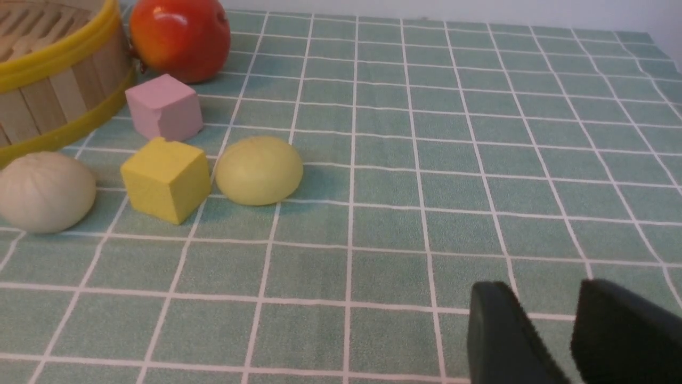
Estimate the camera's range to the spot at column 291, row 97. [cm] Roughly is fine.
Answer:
42 centimetres
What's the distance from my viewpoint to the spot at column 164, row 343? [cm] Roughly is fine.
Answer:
24 centimetres
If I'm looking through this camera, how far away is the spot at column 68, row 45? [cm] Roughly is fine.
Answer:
32 centimetres
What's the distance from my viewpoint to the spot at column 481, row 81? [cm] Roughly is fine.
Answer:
47 centimetres
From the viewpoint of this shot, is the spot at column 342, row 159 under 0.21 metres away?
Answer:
no
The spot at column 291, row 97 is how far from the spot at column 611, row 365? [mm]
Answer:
362 millimetres
